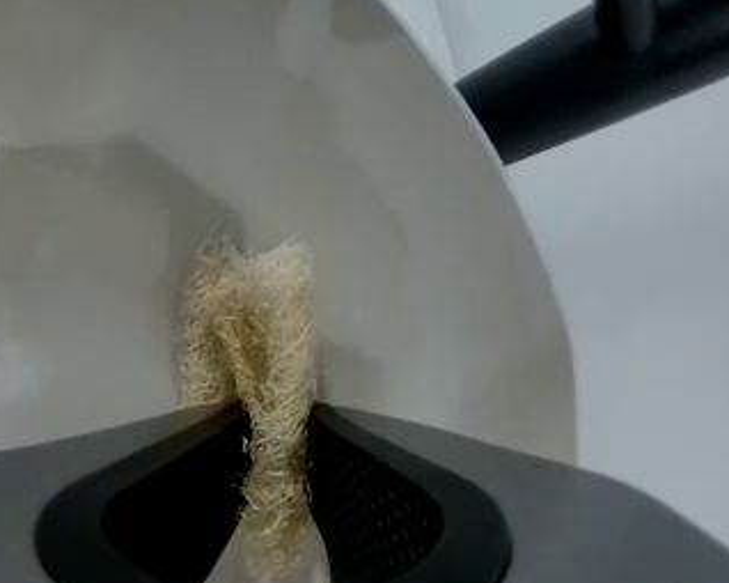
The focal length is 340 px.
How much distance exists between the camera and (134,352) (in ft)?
0.34

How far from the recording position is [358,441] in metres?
0.08

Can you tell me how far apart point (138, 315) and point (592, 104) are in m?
0.17

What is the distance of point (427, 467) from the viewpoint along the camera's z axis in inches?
2.82

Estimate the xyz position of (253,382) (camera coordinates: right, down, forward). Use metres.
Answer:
(-0.031, 0.027, 0.096)

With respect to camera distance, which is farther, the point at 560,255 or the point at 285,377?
the point at 560,255

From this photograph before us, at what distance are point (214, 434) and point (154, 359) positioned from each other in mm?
47

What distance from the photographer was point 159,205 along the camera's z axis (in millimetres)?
108

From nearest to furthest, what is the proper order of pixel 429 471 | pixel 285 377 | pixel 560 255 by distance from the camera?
pixel 429 471
pixel 285 377
pixel 560 255

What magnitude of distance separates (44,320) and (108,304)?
0.082 ft

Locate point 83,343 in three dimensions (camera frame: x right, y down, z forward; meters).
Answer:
(-0.096, 0.022, 0.097)

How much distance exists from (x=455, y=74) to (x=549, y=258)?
0.16m

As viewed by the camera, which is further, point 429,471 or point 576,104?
point 576,104

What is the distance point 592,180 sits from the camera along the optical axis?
178 millimetres

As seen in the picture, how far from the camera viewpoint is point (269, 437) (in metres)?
0.09

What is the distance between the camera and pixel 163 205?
109 millimetres

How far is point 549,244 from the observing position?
0.20 m

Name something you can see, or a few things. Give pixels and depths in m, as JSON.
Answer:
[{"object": "fibre scrubber", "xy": [248, 327], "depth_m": 0.099}]
